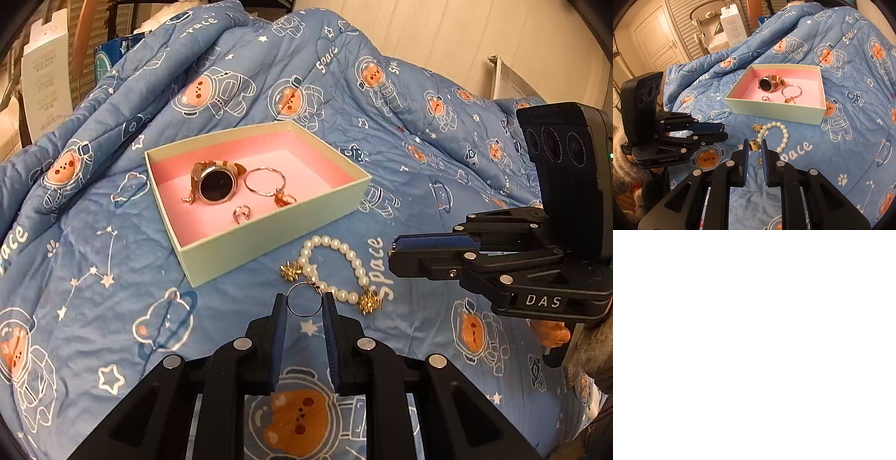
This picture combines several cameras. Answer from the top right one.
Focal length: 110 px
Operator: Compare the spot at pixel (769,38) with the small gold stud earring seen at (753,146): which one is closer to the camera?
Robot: the small gold stud earring seen at (753,146)
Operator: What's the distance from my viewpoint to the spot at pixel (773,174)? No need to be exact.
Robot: 7 cm
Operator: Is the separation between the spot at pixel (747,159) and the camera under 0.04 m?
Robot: no
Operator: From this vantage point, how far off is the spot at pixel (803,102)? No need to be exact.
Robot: 22 cm
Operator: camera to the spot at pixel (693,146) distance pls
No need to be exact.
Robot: 12 cm
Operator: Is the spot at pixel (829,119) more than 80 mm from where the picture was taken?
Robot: yes
